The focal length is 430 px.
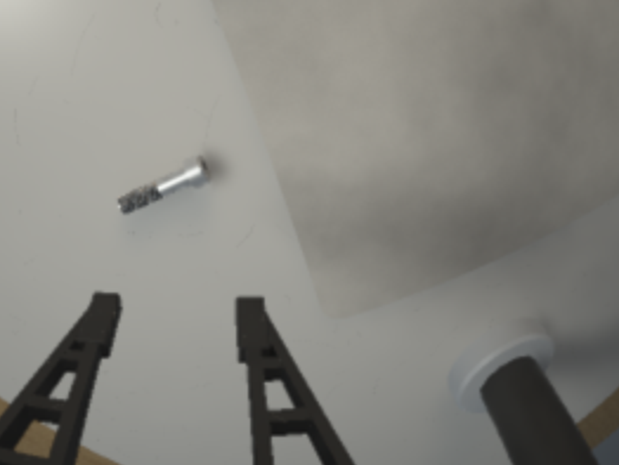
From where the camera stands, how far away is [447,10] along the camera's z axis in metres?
0.181

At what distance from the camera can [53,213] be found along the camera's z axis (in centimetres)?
20.3

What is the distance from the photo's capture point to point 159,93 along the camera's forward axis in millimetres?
181

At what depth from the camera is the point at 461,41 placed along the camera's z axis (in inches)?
7.47

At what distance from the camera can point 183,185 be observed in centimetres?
19.4

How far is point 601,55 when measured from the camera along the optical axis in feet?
0.680

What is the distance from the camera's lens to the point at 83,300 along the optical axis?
0.776 feet

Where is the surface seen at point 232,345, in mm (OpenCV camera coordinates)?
(-47, 75, 269)

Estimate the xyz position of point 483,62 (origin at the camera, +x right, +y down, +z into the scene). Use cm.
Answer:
(9.4, -8.1, 19.7)

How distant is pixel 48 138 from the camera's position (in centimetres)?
18.2
